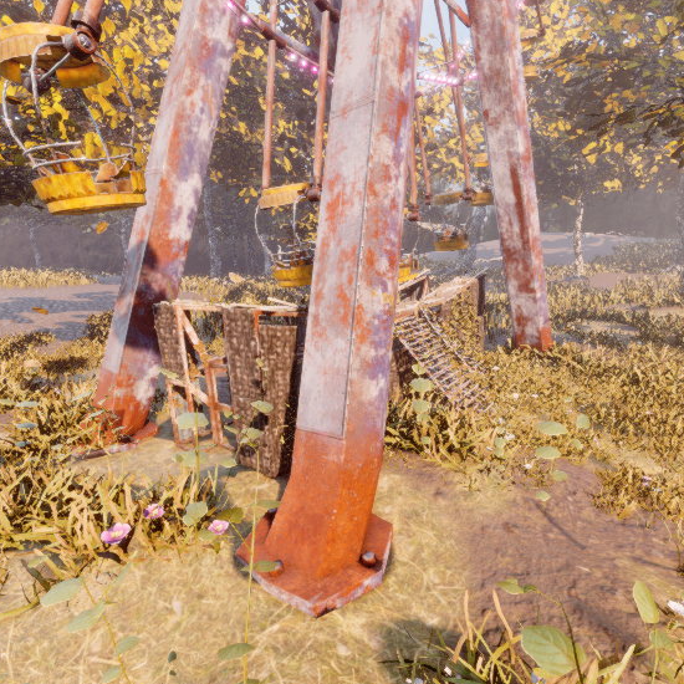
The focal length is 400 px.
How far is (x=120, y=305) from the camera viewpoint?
11958mm

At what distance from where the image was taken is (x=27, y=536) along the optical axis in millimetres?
6634

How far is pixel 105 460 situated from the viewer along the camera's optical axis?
1062cm

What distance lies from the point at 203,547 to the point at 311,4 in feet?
62.3

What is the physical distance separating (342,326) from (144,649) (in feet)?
17.8

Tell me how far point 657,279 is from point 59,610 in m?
57.5

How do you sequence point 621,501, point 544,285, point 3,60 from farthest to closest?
1. point 544,285
2. point 621,501
3. point 3,60

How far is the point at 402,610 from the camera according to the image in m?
5.82

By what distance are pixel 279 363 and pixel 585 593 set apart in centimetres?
655

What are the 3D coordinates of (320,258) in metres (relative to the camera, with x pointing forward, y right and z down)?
(7.40, -0.40, -1.54)

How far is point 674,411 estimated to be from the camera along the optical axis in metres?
11.5

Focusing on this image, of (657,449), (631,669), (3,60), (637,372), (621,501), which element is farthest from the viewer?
(637,372)

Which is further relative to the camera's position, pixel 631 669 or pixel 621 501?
pixel 621 501

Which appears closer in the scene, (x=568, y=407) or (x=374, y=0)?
(x=374, y=0)

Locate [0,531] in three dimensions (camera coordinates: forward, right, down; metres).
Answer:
(7.10, -6.11, 3.41)

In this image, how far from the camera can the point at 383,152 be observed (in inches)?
283

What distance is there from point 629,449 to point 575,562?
5.74 m

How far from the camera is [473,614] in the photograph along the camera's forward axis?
18.4ft

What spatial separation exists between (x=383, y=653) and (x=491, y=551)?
107 inches

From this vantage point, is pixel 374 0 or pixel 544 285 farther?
pixel 544 285

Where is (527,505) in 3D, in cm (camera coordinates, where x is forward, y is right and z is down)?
(774, 369, 325)

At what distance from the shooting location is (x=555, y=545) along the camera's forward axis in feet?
22.0

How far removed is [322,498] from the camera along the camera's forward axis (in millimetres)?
6513
